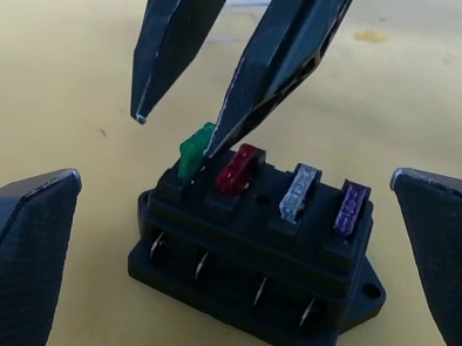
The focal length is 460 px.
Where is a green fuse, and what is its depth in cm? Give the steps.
Location: (194, 151)
Opposite edges: (180, 177), (201, 127)
Apparent size = √((201 − 180)² + (177 − 127)²) = 54 px
Physical size ≈ 1.7 cm
Distance from the camera = focal length × physical size ÷ apparent size = 460 × 1.7 ÷ 54 = 14.5 cm
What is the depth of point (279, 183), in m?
0.140
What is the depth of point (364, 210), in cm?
13.2
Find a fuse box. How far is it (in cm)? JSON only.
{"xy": [256, 253], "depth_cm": 12.7}
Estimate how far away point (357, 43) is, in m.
0.283
